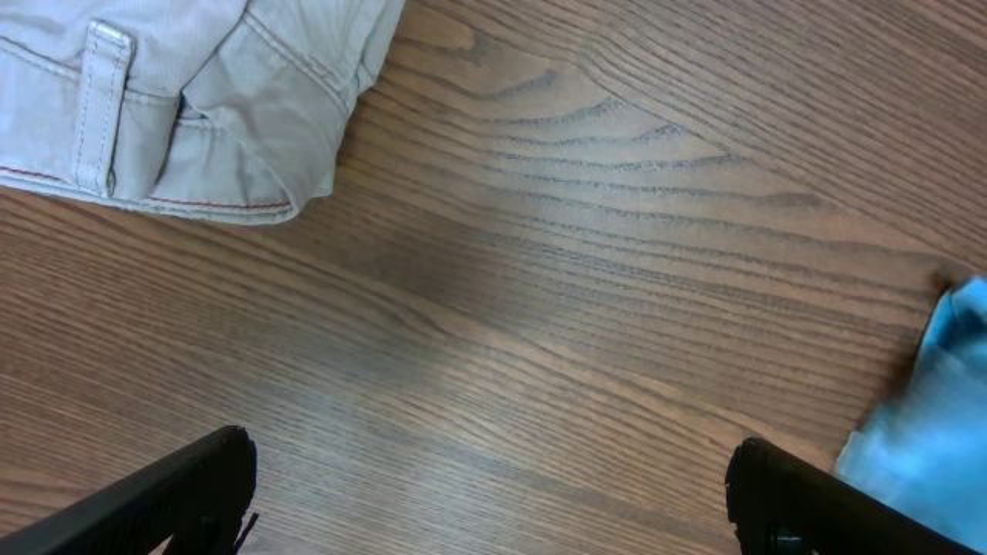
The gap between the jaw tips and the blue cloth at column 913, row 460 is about 296 mm.
